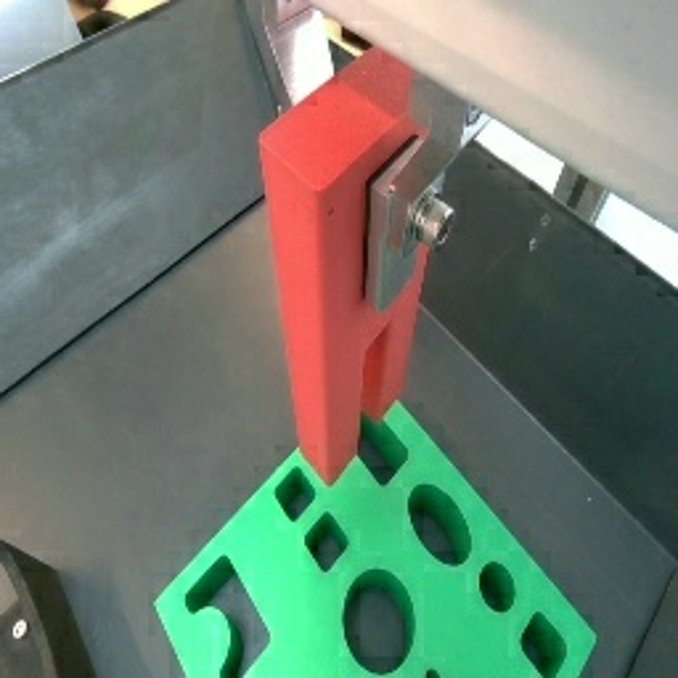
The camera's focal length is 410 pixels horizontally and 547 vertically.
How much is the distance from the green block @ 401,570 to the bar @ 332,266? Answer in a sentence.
I get 250 millimetres.
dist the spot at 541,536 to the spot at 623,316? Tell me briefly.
About 160 millimetres.
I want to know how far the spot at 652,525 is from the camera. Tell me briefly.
366 millimetres from the camera.
